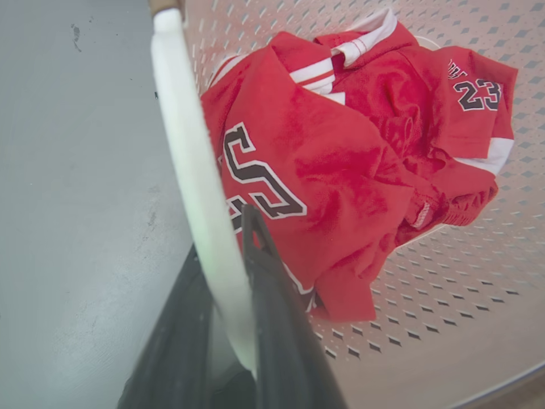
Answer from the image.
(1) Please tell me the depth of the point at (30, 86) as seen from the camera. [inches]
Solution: about 13.1 inches
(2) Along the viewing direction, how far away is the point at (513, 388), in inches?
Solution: about 8.9 inches
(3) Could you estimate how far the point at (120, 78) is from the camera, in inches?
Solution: about 13.9 inches
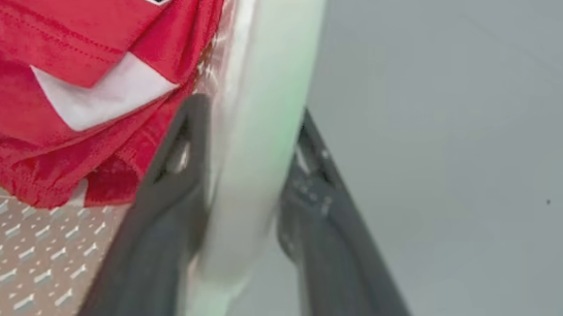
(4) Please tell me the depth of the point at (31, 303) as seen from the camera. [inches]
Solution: about 6.9 inches
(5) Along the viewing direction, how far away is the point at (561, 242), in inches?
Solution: about 11.0 inches
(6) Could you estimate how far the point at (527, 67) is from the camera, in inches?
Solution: about 10.4 inches
